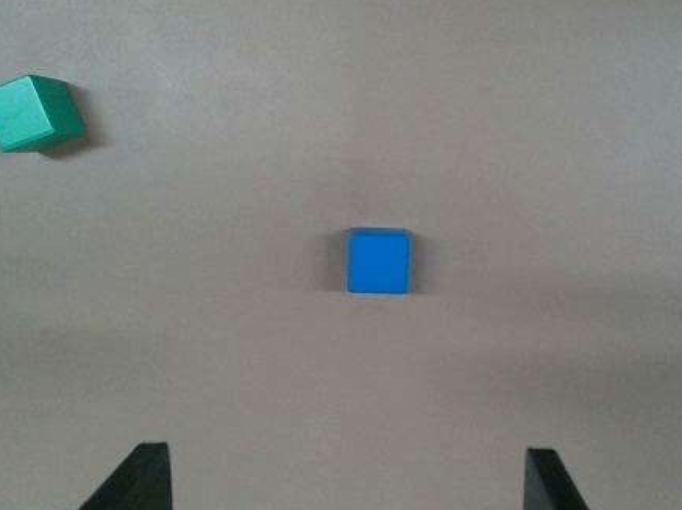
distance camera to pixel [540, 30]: 49.7cm
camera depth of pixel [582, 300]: 53.5cm
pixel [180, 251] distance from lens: 56.0cm
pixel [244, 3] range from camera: 51.6cm
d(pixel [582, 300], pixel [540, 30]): 24.2cm
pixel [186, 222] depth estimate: 55.5cm
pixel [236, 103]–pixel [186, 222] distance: 11.5cm
